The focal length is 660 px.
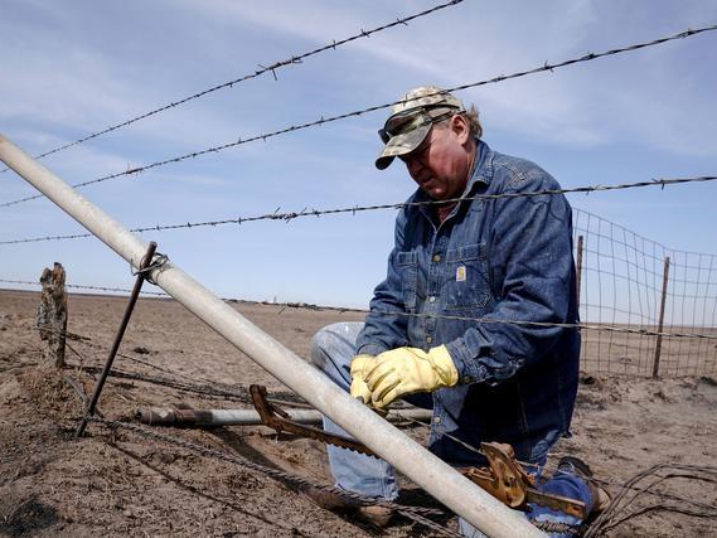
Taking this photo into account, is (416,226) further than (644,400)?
No

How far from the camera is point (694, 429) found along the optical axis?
6.37m

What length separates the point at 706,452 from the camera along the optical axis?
17.6ft

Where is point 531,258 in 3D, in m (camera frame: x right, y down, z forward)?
(0.61, -0.04, 2.32)

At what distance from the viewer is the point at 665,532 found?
333cm

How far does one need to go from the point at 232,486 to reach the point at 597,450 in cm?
324

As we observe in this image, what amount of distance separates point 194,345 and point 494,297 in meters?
6.60

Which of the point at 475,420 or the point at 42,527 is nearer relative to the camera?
the point at 42,527

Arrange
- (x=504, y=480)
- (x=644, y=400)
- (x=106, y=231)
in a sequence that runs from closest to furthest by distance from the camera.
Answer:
(x=504, y=480) < (x=106, y=231) < (x=644, y=400)

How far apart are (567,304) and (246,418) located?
1.79m

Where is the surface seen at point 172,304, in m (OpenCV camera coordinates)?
(-5.53, 1.05, 19.62)

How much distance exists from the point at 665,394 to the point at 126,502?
7.22 m

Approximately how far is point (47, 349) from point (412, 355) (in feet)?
7.49

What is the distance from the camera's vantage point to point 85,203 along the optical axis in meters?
2.42

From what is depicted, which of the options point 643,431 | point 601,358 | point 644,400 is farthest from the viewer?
point 601,358

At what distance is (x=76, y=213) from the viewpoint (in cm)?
242

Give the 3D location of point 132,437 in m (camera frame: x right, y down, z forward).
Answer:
(-1.01, 0.76, 2.97)

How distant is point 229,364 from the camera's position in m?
7.05

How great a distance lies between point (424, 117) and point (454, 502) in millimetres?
1517

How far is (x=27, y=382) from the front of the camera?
330 cm

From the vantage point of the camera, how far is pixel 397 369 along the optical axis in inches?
85.5

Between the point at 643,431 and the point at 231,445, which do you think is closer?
the point at 231,445

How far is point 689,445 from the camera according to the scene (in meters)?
5.60
